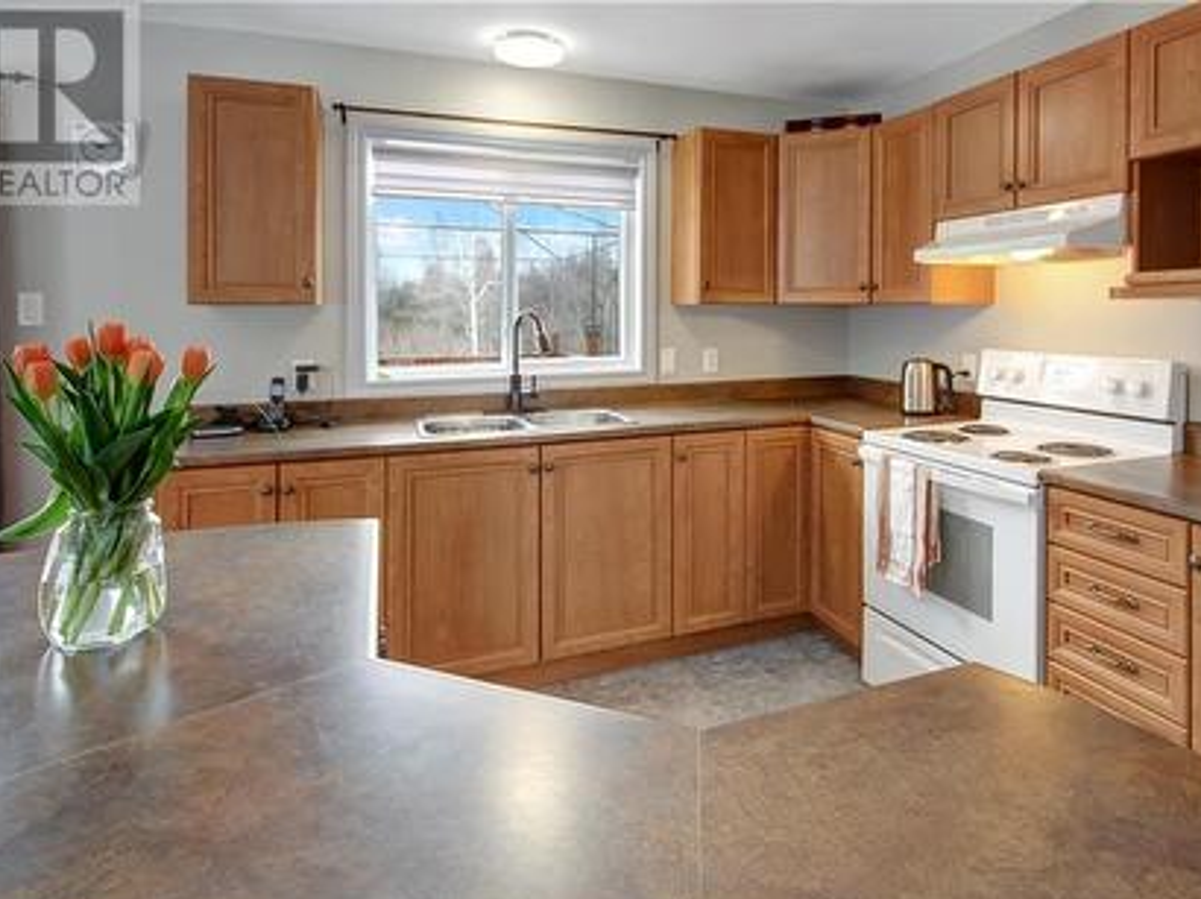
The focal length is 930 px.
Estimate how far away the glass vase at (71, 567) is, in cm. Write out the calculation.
Endpoints: (88, 515), (88, 650)
Actual span ≈ 18.1 cm
Apparent span = 650 - 515 = 135 px
Depth = focal length · actual span / apparent span = 930 · 18.1 / 135 = 124.7 cm
